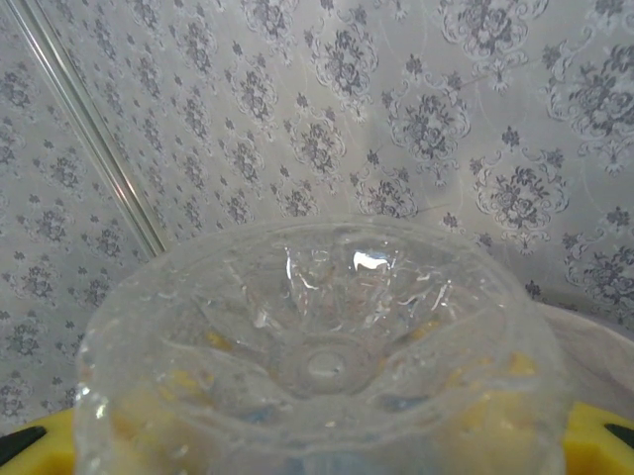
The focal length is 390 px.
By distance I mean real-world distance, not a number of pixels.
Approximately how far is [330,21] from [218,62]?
15.0 centimetres

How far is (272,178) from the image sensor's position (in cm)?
44.2

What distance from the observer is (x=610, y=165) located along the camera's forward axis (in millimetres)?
242

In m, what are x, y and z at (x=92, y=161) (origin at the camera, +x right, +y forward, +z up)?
(-0.369, 0.628, 0.125)

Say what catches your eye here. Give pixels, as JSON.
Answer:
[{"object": "clear bottle", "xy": [321, 365]}]

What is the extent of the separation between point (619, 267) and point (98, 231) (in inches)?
27.01

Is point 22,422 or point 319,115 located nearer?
point 319,115

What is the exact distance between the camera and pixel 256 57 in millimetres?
370

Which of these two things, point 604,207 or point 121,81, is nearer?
point 604,207

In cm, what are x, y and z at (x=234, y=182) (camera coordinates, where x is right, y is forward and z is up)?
(-10.7, 49.1, 7.0)

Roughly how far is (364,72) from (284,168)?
145 mm

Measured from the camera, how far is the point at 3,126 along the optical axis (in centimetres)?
54.5

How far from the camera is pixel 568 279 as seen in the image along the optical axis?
11.62 inches

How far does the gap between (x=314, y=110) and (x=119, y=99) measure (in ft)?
1.171

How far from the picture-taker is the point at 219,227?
56.8 centimetres

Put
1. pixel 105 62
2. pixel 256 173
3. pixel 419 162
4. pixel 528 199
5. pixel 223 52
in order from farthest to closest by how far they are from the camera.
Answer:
pixel 105 62, pixel 256 173, pixel 223 52, pixel 419 162, pixel 528 199

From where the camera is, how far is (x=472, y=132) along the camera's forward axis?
0.283 m

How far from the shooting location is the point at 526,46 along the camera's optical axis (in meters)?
0.237
